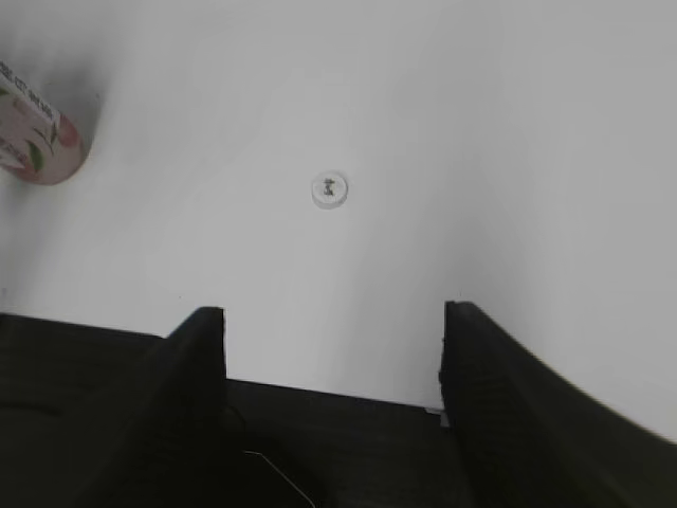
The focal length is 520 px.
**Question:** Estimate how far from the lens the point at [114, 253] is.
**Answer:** 43.0 cm

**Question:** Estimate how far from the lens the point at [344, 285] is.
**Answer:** 41.8 cm

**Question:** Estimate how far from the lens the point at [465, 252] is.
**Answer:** 42.5 cm

